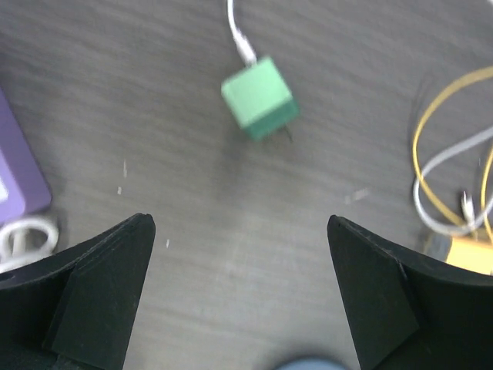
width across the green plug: 4.1 centimetres.
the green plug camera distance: 20.4 centimetres.
